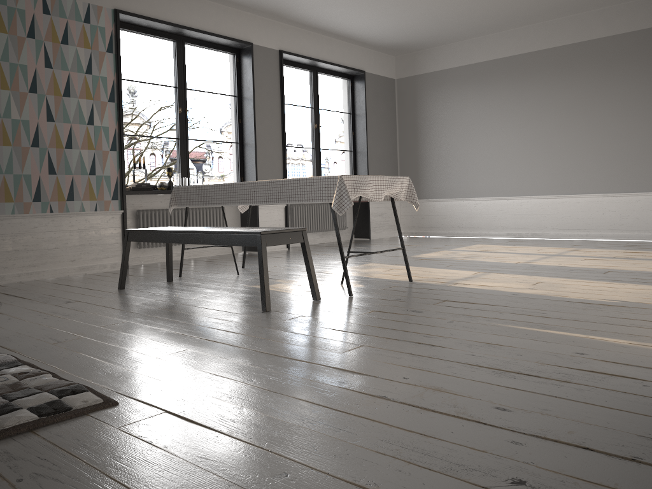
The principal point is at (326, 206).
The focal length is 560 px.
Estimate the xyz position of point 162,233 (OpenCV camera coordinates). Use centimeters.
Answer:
(-115, 20, 395)

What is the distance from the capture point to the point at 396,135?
30.9 ft

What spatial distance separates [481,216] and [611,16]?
3162mm

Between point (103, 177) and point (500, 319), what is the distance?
13.8 ft

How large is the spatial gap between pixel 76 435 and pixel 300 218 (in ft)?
21.1

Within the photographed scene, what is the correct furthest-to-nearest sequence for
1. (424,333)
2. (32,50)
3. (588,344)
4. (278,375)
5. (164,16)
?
(164,16), (32,50), (424,333), (588,344), (278,375)

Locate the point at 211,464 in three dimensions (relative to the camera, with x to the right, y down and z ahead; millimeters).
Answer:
(-274, 617, 1344)

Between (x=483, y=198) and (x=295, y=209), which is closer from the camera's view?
(x=295, y=209)

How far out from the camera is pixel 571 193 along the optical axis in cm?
761

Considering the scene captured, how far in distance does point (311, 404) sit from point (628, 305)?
2127 mm

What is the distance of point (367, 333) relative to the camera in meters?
2.62

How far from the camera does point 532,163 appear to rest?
313 inches

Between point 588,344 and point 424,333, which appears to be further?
point 424,333

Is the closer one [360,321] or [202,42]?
[360,321]

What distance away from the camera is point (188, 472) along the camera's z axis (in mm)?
1307

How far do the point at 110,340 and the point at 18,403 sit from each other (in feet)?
3.00

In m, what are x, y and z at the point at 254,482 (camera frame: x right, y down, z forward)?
(-0.16, 0.61, 1.25)

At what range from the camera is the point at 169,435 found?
152 cm

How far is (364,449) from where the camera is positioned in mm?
1390

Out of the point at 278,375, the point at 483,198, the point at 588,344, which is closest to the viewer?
the point at 278,375

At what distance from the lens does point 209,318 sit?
122 inches

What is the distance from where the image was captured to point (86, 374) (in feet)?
6.94

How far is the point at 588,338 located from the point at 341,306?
4.50 ft
